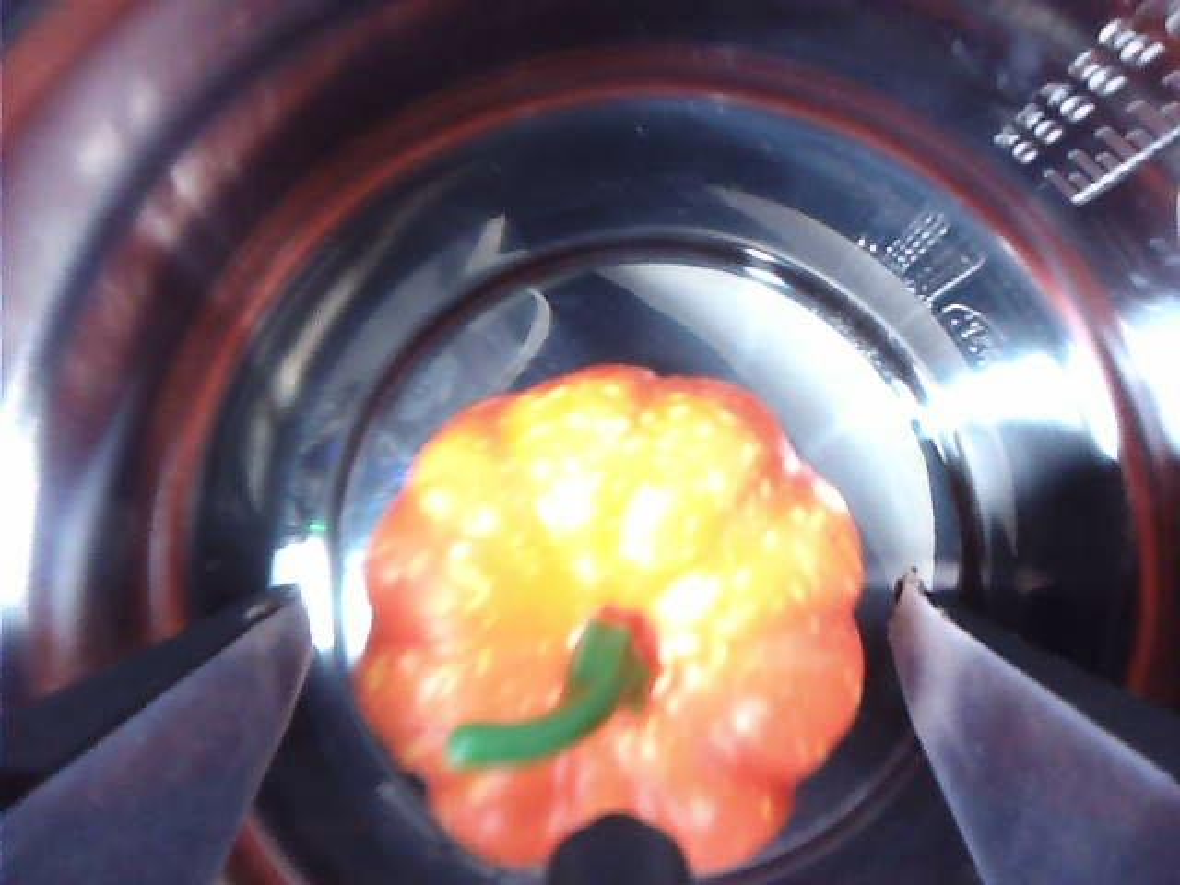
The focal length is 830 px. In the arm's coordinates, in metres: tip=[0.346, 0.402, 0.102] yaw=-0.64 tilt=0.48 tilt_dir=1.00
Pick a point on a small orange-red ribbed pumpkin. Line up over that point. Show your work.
Small orange-red ribbed pumpkin: at (620, 708)
Spot straight below the gripper: (604, 600)
Error right in the picture ≈ 0.003 m
Error up in the picture ≈ -0.010 m
Picture right, in the arm's axes = (cos(yaw), sin(yaw)) = (cos(-0.64), sin(-0.64)) = (0.802, -0.597)
Picture up, in the arm's axes = (-sin(yaw), cos(yaw)) = (0.597, 0.802)
Move = error right × picture right + error up × picture up = 0.003 × (0.802, -0.597) + (-0.010) × (0.597, 0.802) = (-0.004, -0.010) m
New position = tip + move = (0.346, 0.402) + (-0.004, -0.010) = (0.342, 0.392) m
Distance to move = √((-0.004)² + (-0.010)²) = 0.011 m
Lined up before the move (within 0.02 m)? 0.011 < 0.02, so yes
